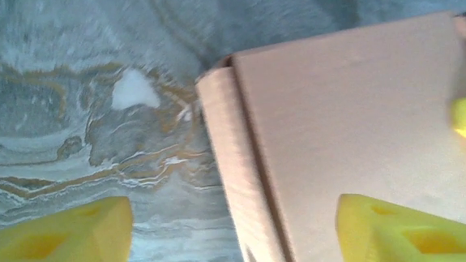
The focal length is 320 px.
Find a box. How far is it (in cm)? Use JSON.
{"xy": [315, 119], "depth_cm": 13.2}
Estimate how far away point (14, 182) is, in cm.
10.9
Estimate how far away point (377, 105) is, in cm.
14.7
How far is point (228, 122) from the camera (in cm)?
12.4
